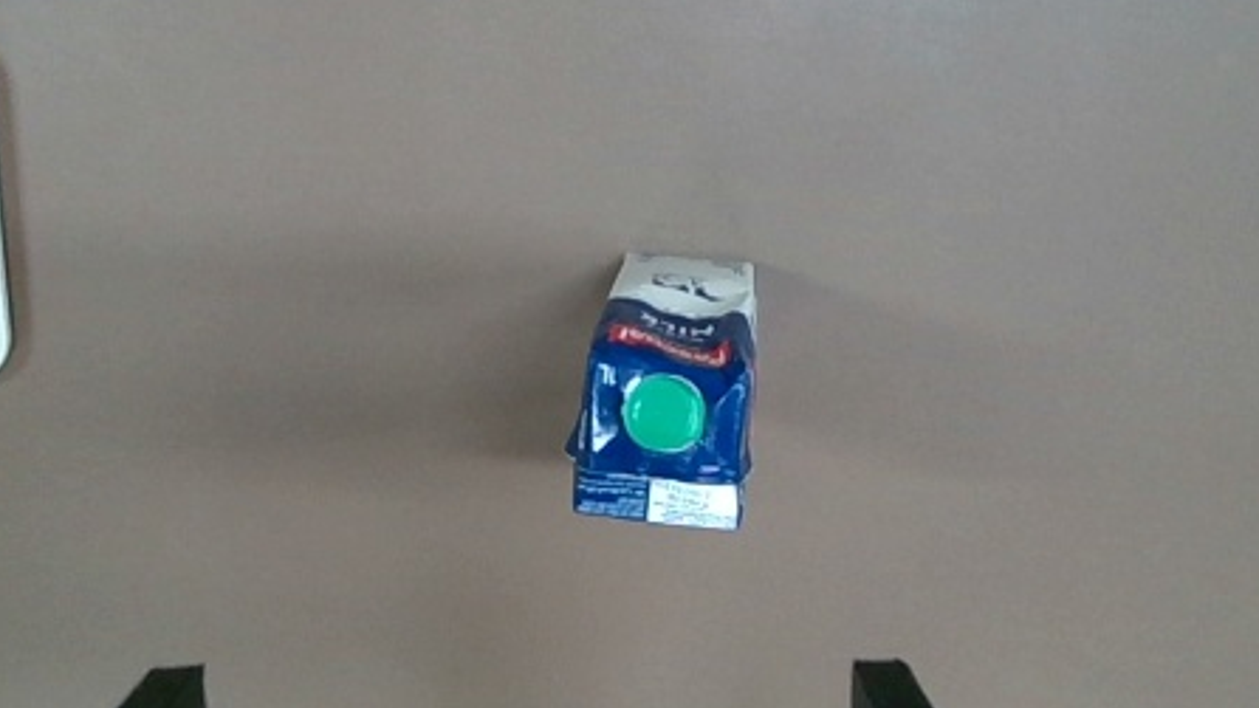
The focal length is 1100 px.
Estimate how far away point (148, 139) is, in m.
0.655
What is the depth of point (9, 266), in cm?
67.7
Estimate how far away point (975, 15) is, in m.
0.601
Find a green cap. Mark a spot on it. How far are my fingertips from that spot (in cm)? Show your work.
Where the fingertips would meet: pixel (530, 681), depth ≈ 16.4 cm
Green cap: pixel (661, 407), depth ≈ 45.6 cm
Ahead = object depth - fingertip depth = 45.6 - 16.4 = 29.2 cm
Right of the fingertips ≈ 3.6 cm
Down from the fingertips ≈ -0.8 cm
Total distance = √(ahead² + right² + down²) = √(29.2² + 3.6² + (-0.8)²) = 29.4 cm
